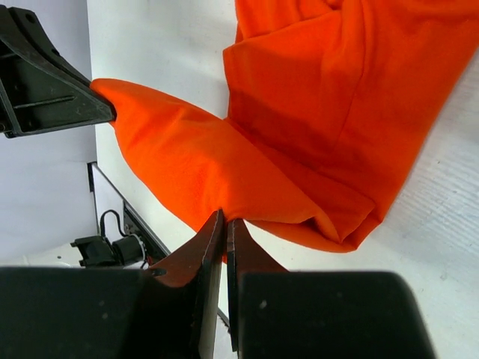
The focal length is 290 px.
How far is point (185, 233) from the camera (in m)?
0.52
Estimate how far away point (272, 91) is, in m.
0.29
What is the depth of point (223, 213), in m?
0.14
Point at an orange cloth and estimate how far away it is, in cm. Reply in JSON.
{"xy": [341, 85], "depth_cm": 23.2}
